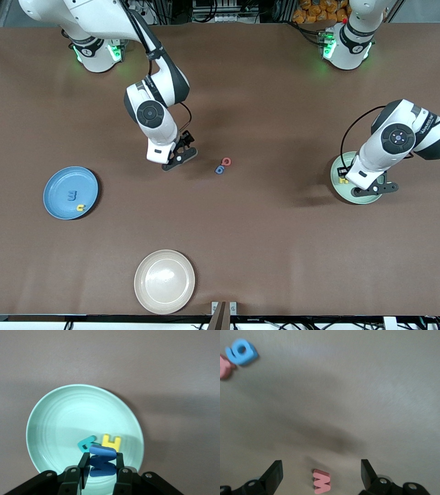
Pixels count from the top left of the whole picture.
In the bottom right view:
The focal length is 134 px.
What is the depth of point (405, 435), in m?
0.174
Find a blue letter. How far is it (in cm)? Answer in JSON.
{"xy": [242, 351], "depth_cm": 16.6}
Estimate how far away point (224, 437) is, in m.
0.195
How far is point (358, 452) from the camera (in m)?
0.183
